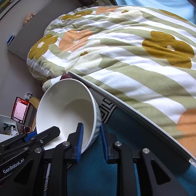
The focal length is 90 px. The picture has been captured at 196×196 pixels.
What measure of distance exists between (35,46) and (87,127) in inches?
32.55

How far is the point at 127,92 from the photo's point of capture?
30.0cm

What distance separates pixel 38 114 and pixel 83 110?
0.077 meters

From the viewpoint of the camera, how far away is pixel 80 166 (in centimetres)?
12.7

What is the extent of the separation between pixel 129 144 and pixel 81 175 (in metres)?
0.104

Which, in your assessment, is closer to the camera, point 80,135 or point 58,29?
point 80,135

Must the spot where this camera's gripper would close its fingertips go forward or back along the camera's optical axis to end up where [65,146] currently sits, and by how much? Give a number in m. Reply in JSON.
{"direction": "back", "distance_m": 0.058}

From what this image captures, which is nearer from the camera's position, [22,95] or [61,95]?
[61,95]

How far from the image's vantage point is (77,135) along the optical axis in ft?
0.287

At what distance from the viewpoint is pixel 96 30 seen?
0.502 meters

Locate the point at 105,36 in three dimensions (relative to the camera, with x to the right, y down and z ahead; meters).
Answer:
(0.049, -0.350, 0.443)

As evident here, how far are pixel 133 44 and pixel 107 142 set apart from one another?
0.429 m

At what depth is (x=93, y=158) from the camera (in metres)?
0.125

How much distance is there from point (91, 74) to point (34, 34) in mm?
886

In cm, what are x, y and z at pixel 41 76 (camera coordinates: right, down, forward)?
(-45.5, -18.0, 63.8)

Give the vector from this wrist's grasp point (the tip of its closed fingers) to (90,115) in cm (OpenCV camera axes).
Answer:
(-0.3, -1.6, 1.5)

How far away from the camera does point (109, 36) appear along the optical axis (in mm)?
429

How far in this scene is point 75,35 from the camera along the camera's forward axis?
1.834 ft

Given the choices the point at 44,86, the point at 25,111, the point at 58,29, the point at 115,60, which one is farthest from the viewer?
the point at 25,111

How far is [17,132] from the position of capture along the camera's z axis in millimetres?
854

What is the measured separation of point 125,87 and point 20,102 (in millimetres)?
1027

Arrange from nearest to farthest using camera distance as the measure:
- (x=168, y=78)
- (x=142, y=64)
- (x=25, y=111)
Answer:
(x=168, y=78), (x=142, y=64), (x=25, y=111)

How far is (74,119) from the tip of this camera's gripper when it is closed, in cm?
4.2

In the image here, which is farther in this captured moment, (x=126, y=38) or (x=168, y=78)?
(x=126, y=38)

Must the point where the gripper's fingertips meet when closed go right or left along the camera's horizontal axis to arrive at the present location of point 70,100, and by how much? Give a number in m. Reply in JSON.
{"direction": "left", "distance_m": 0.041}

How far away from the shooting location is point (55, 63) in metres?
0.526

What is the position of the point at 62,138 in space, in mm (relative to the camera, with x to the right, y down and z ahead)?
(-62, 72, 141)
